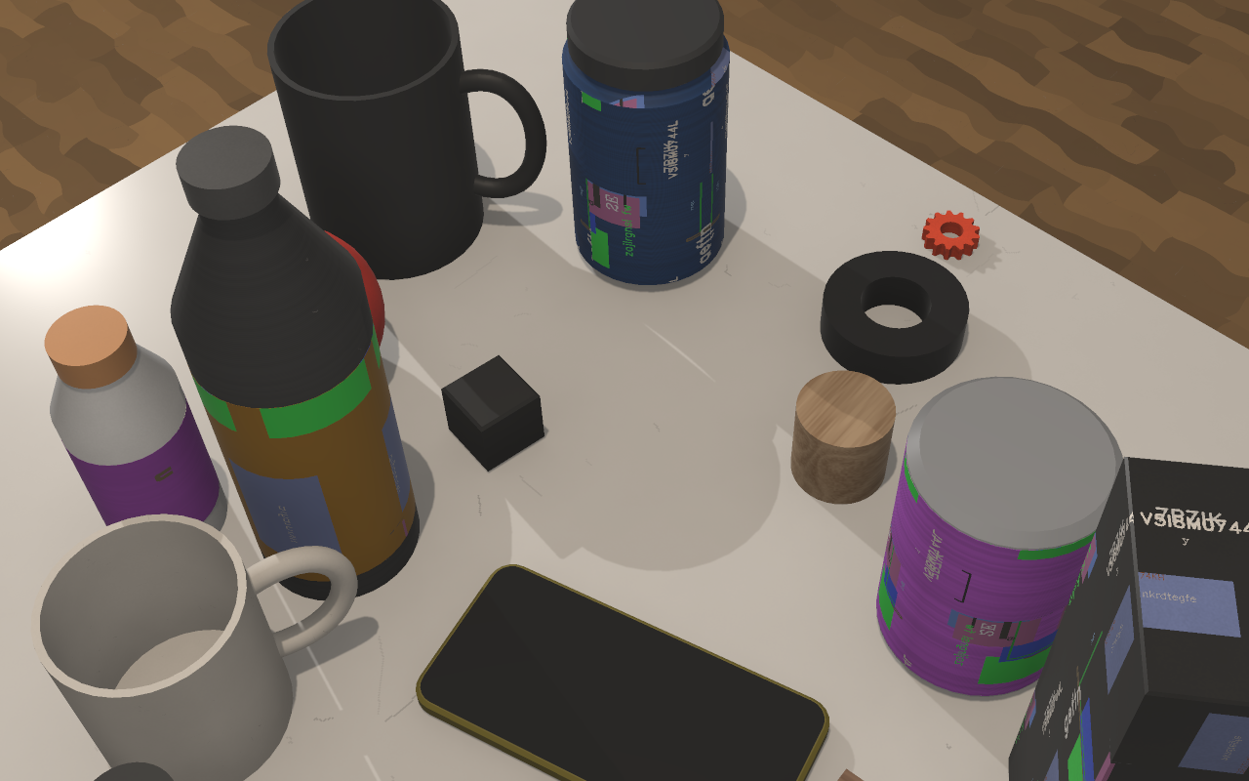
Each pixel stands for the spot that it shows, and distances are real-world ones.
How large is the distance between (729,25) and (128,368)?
159.6 cm

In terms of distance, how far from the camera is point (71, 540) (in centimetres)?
62.9

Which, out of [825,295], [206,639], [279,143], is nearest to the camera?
[206,639]

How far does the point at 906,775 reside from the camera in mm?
551

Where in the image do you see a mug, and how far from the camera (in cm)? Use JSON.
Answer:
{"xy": [163, 623], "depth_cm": 58.4}

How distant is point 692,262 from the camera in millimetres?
703

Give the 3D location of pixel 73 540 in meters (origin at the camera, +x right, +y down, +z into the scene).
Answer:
(-0.234, 0.064, 0.629)

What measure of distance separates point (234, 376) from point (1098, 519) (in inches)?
11.49

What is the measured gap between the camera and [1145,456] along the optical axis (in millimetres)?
642

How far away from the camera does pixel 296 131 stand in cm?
66.8

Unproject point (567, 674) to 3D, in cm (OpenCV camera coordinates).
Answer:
(-2.2, 10.9, 57.3)

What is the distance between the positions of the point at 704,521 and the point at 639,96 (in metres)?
0.18

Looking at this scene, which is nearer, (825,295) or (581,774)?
(581,774)

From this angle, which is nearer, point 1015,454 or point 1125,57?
point 1015,454

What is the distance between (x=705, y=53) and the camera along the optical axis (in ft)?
2.03

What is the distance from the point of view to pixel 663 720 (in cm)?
55.9

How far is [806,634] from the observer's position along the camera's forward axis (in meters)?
0.59

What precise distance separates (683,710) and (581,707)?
0.04 m
